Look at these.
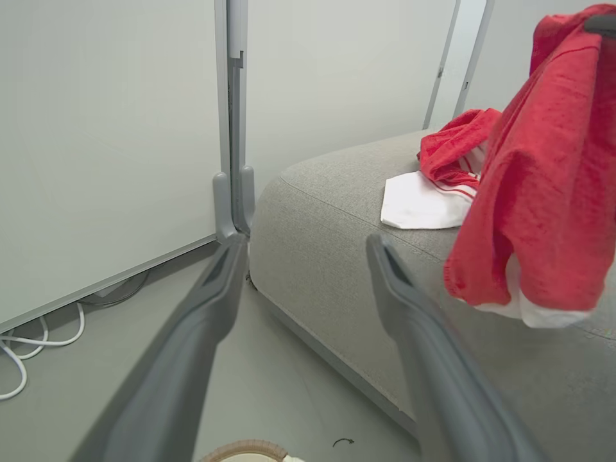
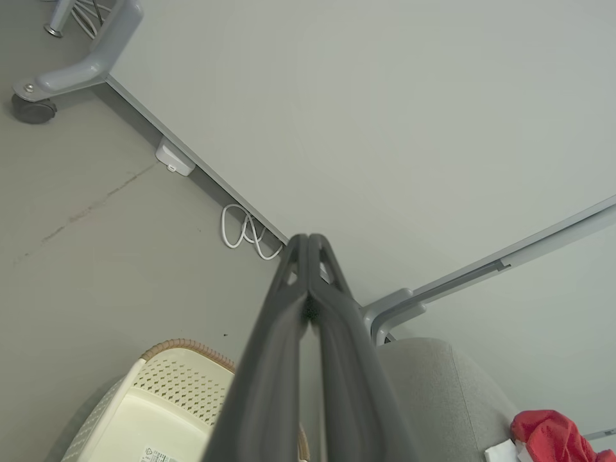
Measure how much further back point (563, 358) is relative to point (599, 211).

11.3 in

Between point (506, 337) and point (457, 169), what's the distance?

24.8 in

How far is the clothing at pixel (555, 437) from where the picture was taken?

19.4 in

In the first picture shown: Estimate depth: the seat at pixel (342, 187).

18.0 in

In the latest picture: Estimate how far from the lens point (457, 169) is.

27.1 in

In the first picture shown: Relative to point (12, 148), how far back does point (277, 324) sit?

9.2 in

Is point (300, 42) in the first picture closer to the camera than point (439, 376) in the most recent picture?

Nope

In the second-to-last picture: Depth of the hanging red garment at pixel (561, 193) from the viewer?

6.9 in

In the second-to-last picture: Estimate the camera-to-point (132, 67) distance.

20.2 in

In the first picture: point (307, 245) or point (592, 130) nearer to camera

Point (592, 130)

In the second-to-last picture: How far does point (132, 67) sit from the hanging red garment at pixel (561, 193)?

24.0 in

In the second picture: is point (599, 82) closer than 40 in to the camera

Yep

